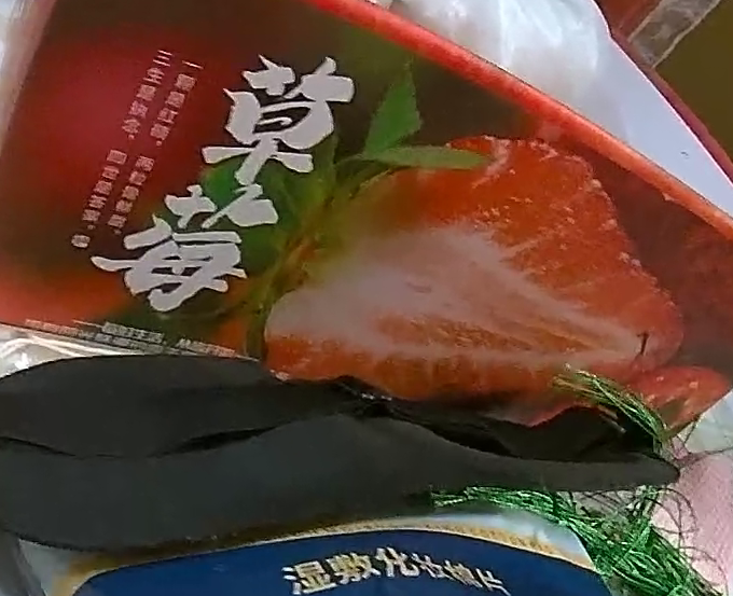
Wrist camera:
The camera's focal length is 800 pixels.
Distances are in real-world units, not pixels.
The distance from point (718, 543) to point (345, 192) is 0.25 m.
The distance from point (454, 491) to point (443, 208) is 0.08 m.
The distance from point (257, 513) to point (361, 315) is 0.09 m.
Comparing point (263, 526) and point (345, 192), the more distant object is point (345, 192).
